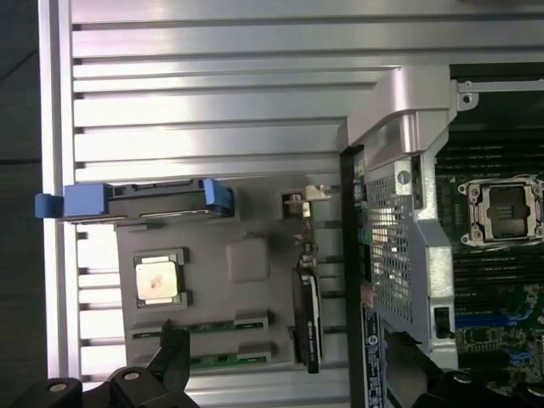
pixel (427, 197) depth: 23.1 centimeters
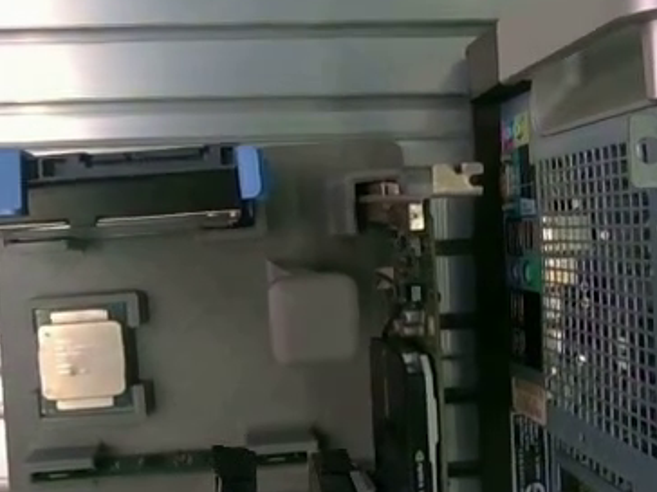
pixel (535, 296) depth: 35.1 centimeters
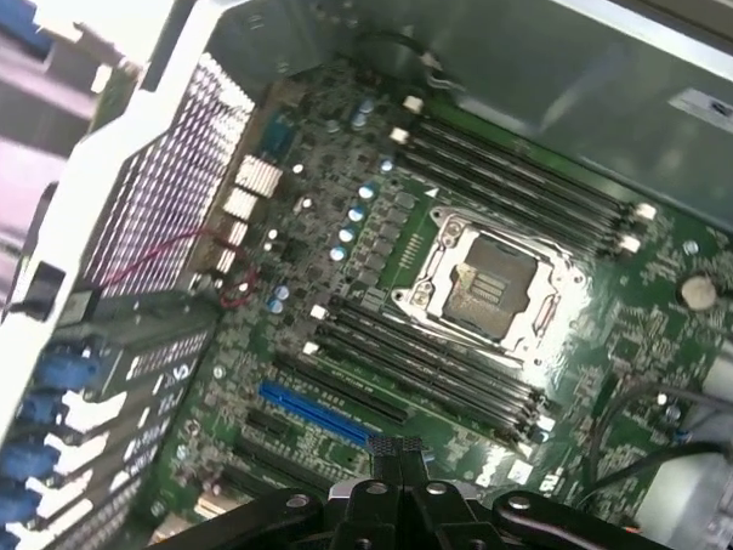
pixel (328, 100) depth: 29.8 centimeters
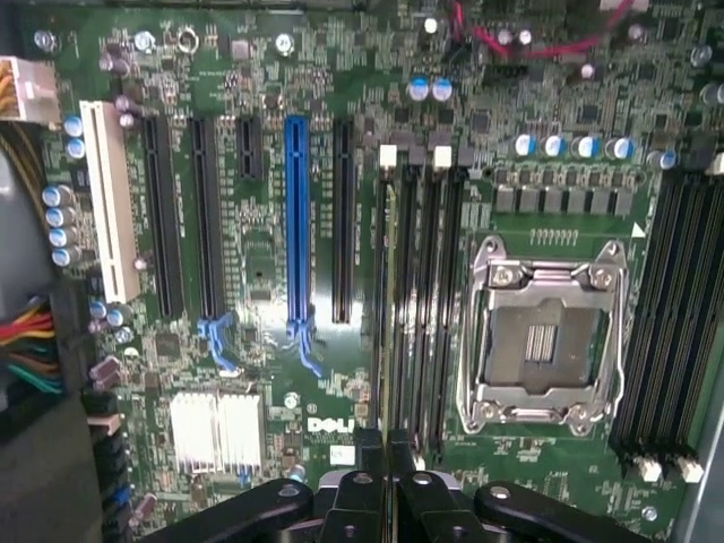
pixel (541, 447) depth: 23.3 centimeters
